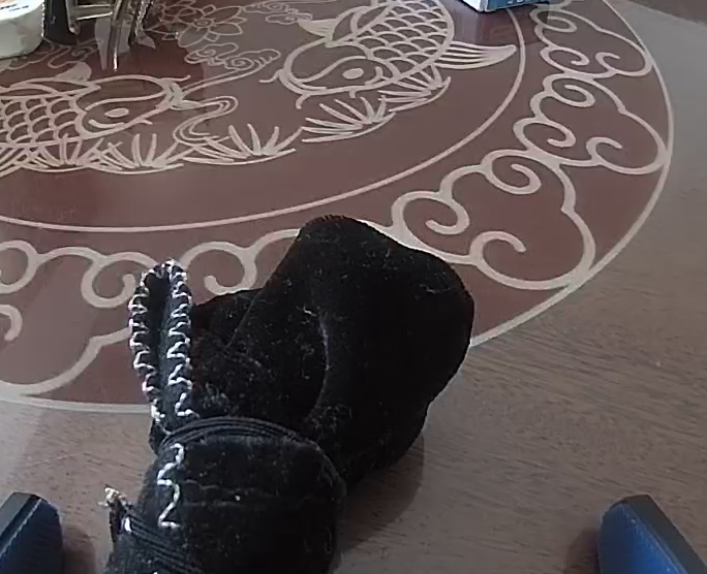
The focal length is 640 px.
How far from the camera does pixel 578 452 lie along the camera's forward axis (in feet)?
0.401

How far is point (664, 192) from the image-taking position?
172 mm

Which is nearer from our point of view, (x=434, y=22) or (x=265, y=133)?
(x=265, y=133)

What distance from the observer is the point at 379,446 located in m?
0.102

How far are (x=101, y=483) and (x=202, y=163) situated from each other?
0.306 feet

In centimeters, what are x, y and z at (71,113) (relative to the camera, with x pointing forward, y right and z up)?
(18.7, -9.1, 5.8)

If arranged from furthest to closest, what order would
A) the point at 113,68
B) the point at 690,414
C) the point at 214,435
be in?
1. the point at 113,68
2. the point at 690,414
3. the point at 214,435

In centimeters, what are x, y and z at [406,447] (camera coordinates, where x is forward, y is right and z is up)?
(11.4, 1.0, -2.9)

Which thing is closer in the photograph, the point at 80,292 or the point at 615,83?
the point at 80,292

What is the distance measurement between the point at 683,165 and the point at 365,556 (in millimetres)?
154

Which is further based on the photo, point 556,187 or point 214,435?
point 556,187

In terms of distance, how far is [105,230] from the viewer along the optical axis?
155 millimetres

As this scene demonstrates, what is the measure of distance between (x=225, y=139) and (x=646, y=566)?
151 millimetres

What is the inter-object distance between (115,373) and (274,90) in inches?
4.19

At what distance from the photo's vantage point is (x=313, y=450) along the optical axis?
84 millimetres

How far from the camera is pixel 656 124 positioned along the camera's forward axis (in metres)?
0.194

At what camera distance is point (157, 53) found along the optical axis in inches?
8.22

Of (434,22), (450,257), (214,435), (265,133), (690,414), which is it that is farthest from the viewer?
(434,22)

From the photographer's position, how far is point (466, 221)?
16.0 cm

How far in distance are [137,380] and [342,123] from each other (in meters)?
0.097

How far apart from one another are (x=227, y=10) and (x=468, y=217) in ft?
0.445

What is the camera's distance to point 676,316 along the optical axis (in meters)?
0.144

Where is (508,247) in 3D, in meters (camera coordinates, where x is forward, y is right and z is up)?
(0.156, 0.039, 0.010)
